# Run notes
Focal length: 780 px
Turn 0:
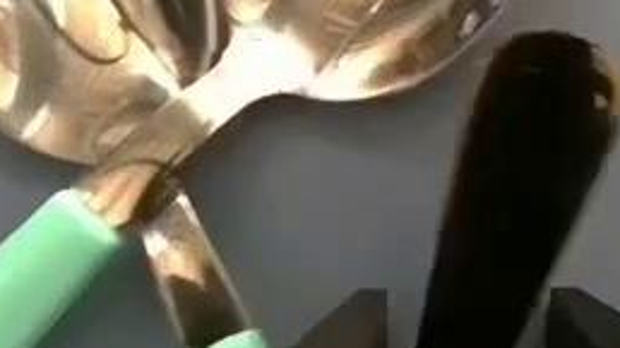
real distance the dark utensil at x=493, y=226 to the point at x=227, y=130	1.6 inches.
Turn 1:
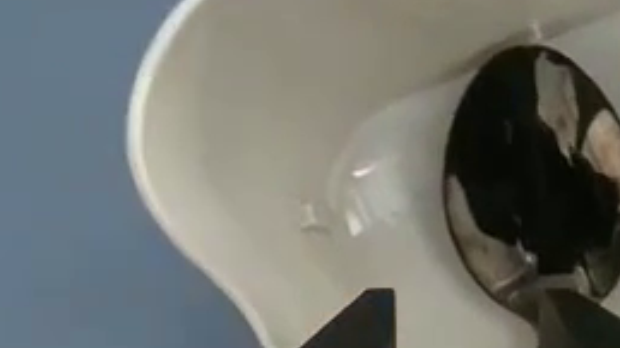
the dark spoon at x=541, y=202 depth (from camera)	5.9 inches.
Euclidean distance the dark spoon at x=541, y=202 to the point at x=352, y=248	1.6 inches.
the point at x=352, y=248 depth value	6.5 inches.
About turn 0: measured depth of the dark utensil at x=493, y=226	3.9 inches.
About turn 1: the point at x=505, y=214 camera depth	6.0 inches.
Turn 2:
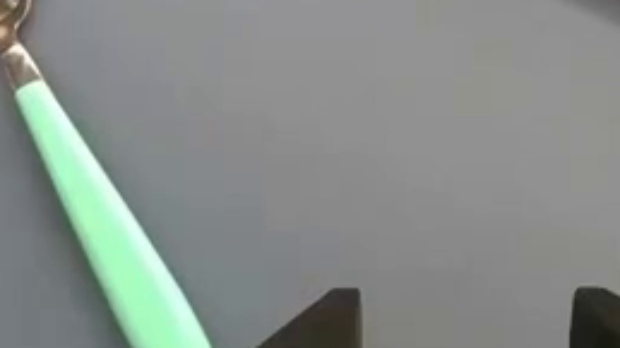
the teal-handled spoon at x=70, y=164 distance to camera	9.7 inches.
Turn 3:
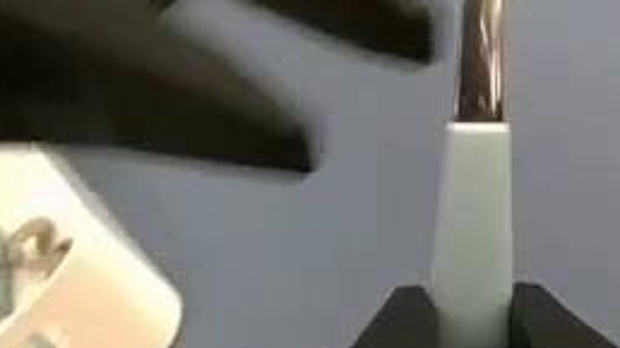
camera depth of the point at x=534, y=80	14.3 inches.
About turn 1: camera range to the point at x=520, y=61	6.0 inches.
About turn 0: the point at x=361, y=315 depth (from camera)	3.7 inches.
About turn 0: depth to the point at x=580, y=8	4.3 inches.
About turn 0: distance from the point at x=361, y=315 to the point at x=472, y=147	1.0 inches.
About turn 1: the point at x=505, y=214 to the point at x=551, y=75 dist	1.1 inches.
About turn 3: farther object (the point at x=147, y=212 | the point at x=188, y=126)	The point at x=147, y=212.
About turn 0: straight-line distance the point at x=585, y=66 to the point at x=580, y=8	0.7 inches.
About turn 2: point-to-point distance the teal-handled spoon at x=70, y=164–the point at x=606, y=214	6.6 inches.
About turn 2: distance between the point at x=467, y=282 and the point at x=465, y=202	1.0 inches.
